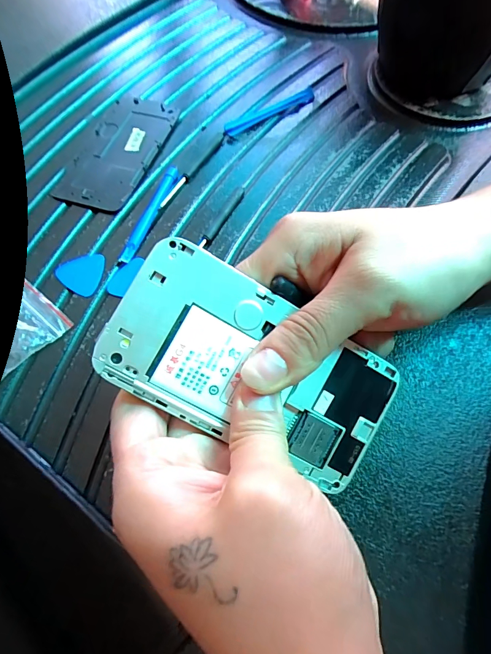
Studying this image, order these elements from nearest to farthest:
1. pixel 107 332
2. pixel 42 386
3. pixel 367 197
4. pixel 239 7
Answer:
pixel 107 332 < pixel 42 386 < pixel 367 197 < pixel 239 7

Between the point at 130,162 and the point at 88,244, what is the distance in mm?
78

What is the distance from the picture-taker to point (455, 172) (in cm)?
27.9

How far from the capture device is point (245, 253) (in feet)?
0.820

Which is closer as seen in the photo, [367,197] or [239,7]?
[367,197]

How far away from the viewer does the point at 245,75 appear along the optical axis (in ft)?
1.105

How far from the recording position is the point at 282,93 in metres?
0.318

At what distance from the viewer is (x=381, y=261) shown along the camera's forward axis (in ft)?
0.432

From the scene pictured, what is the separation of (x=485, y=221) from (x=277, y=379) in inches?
4.14

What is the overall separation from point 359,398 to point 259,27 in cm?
38.2

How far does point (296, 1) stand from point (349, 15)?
5.8 centimetres

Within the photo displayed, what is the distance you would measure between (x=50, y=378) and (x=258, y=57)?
327 mm

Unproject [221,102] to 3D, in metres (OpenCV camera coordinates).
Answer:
(-0.021, -0.193, 0.325)

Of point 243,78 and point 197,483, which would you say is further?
point 243,78

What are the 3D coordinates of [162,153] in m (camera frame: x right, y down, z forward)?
(-0.064, -0.135, 0.293)

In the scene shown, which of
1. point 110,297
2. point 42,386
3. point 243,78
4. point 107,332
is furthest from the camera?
point 243,78

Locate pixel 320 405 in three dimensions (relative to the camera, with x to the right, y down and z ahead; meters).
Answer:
(0.031, 0.033, 0.158)

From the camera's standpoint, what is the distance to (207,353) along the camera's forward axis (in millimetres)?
147

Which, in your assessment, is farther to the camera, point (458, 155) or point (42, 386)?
point (458, 155)

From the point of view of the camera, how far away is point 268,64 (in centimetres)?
34.1

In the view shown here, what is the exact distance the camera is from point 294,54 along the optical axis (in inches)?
13.56

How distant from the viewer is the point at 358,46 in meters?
0.355

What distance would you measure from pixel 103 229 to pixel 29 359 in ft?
0.328
